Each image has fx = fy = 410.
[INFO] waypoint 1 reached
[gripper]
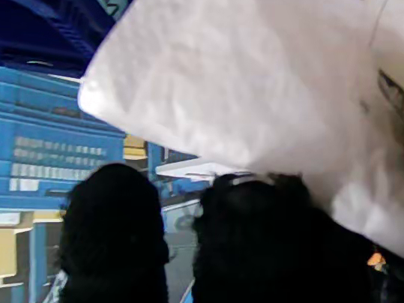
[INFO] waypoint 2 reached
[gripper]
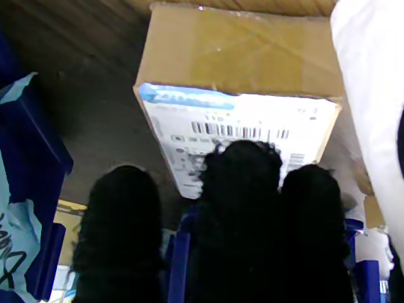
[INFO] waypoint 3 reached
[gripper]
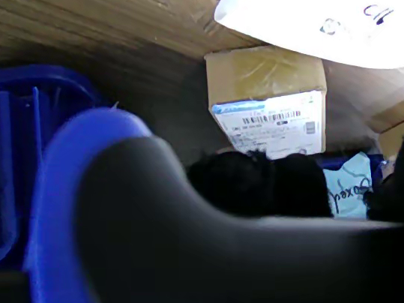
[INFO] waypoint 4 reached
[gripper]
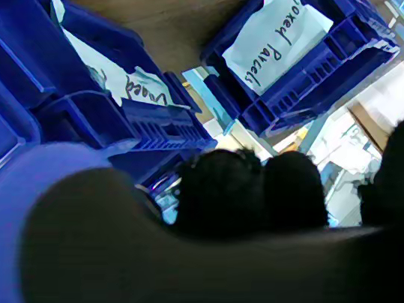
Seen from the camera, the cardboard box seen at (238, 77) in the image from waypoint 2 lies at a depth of 15.7 centimeters.
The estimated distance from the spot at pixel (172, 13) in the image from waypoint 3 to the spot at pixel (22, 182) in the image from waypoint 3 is 12.5 centimeters.
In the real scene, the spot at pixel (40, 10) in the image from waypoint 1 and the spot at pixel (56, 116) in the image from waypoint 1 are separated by 31.2 centimeters, point to point.
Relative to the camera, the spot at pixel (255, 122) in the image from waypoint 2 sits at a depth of 17.0 centimeters.
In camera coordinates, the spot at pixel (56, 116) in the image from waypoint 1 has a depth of 56.7 centimeters.
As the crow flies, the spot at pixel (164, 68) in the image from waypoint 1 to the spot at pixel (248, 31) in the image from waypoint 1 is 2.1 centimeters.
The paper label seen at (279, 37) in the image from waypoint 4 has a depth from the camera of 50.3 centimeters.
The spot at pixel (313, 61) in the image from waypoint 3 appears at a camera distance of 27.8 centimeters.
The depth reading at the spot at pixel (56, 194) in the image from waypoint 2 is 29.5 centimeters.
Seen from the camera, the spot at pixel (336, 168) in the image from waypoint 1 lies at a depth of 8.7 centimeters.
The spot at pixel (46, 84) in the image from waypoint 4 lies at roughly 23.2 centimeters from the camera.
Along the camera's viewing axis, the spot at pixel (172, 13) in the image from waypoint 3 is 25.6 centimeters out.
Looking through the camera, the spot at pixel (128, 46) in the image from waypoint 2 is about 20.7 centimeters away.
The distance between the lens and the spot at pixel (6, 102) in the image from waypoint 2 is 21.4 centimeters.
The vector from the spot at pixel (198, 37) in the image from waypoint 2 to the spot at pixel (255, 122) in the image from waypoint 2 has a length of 4.0 centimeters.
